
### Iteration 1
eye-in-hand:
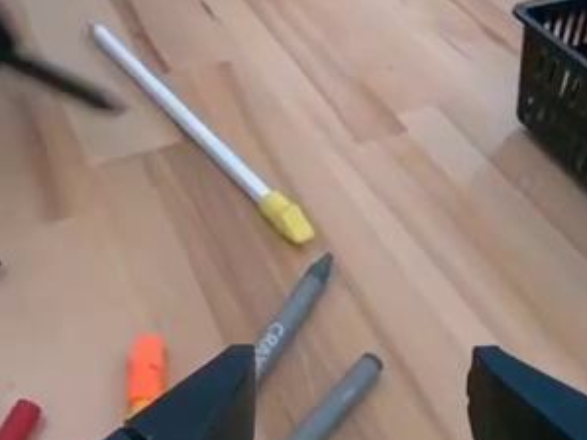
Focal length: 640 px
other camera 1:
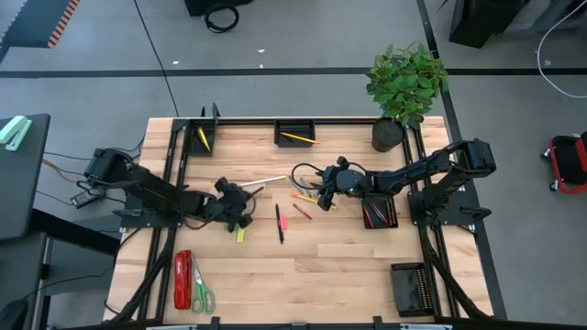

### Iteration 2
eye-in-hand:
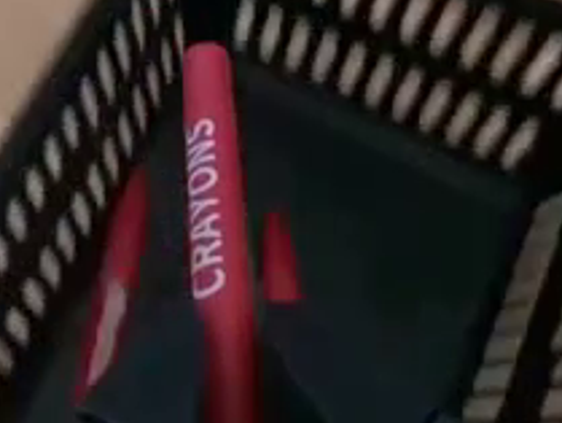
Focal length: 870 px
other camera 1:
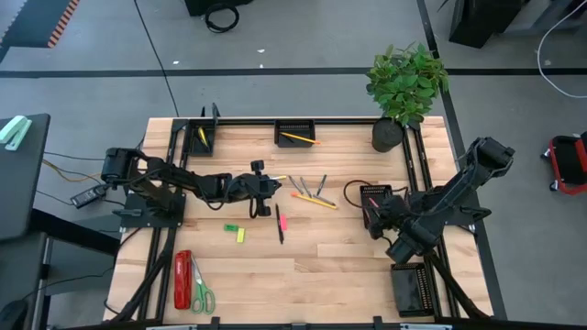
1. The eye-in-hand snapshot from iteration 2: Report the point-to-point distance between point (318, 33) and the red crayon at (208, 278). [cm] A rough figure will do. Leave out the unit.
10
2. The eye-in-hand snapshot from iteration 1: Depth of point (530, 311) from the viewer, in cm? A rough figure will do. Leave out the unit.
23
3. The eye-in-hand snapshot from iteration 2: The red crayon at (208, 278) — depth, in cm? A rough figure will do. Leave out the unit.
11
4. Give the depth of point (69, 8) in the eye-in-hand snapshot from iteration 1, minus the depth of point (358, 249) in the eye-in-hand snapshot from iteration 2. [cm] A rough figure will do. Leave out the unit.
14
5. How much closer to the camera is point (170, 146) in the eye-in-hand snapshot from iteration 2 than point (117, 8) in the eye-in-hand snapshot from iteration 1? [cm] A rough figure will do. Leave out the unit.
15
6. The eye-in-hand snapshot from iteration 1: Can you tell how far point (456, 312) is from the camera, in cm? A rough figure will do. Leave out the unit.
23
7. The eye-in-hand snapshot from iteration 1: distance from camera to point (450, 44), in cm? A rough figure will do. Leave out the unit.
35
